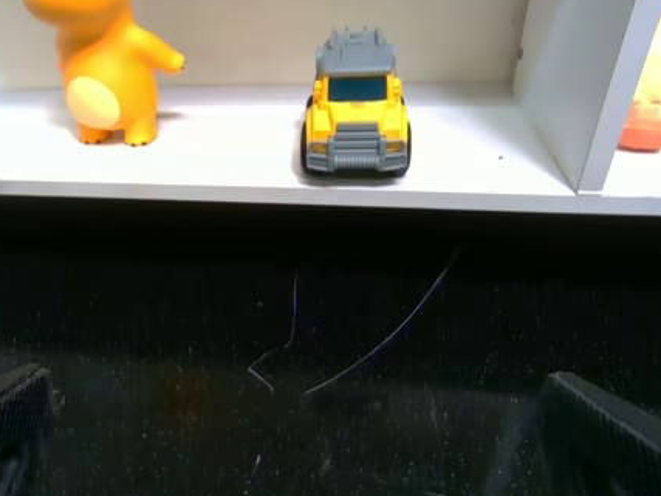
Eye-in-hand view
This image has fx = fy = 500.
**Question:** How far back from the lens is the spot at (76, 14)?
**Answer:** approx. 28.3 centimeters

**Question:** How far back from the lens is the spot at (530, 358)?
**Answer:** approx. 31.0 centimeters

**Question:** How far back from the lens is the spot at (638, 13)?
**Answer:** approx. 23.8 centimeters

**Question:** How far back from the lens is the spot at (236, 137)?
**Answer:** approx. 36.1 centimeters

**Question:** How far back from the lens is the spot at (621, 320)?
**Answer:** approx. 33.8 centimeters

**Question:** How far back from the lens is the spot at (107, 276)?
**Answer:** approx. 37.0 centimeters

